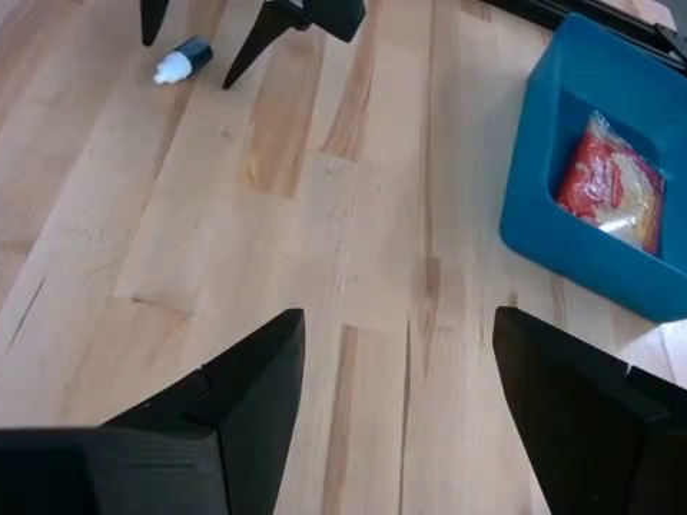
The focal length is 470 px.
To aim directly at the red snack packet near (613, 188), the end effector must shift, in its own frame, down.
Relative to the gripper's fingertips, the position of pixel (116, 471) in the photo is lower.
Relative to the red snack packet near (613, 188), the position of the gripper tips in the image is lower.
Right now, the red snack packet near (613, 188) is 373 mm from the gripper tips.
